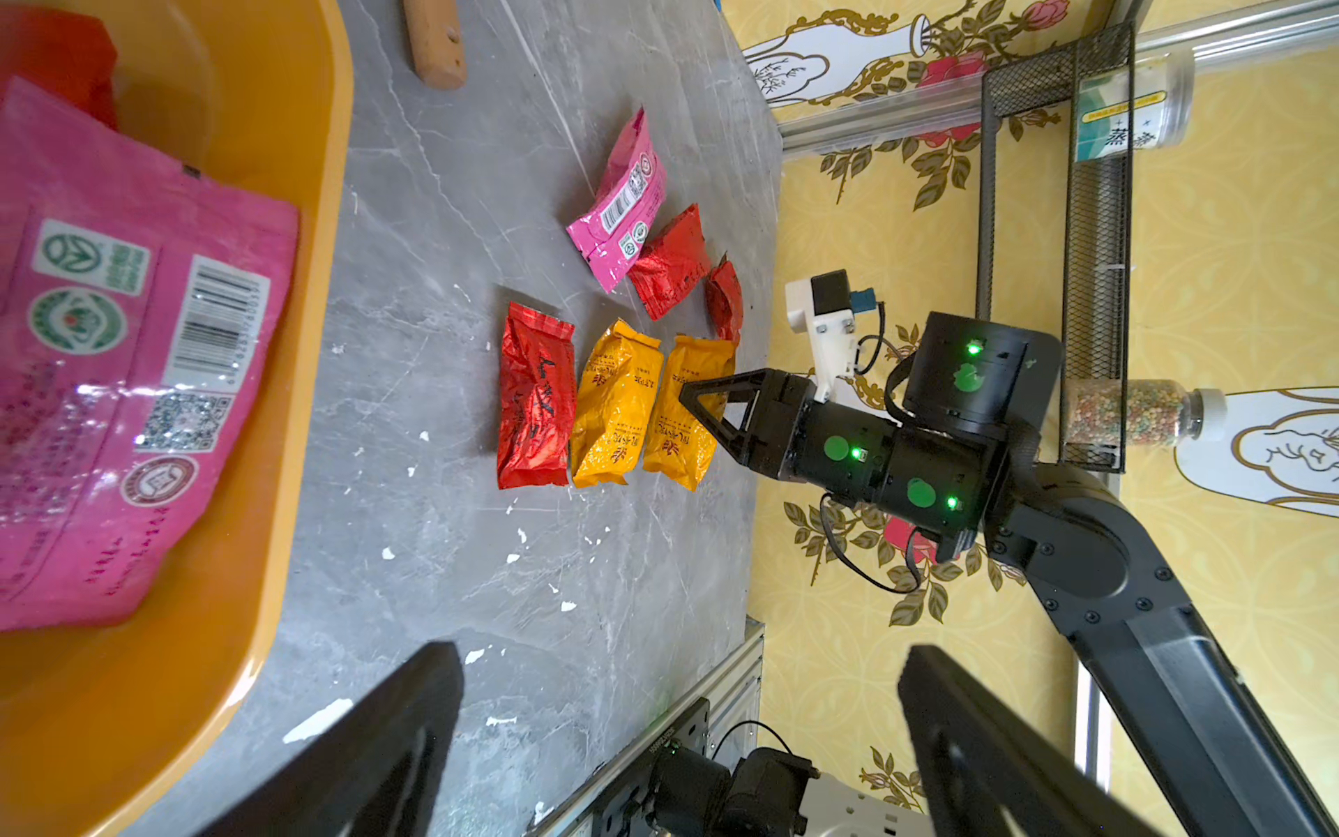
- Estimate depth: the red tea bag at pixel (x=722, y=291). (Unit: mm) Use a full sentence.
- The distance between the lens and the red tea bag at pixel (x=722, y=291) is 494 mm.
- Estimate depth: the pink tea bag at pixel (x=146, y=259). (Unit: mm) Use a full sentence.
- The distance between the lens and the pink tea bag at pixel (x=146, y=259) is 121 mm.
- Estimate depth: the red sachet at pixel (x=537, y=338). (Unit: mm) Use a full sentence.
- The distance between the lens and the red sachet at pixel (x=537, y=338) is 279 mm.
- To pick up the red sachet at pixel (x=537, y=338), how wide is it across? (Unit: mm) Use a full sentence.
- The estimated width of the red sachet at pixel (x=537, y=338) is 44 mm.
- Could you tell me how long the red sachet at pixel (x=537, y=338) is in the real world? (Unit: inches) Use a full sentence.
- The longest measurement of the red sachet at pixel (x=537, y=338) is around 3.9 in.
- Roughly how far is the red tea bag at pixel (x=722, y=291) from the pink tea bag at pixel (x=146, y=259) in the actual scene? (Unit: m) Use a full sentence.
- The direct distance between the red tea bag at pixel (x=722, y=291) and the pink tea bag at pixel (x=146, y=259) works out to 0.426 m.
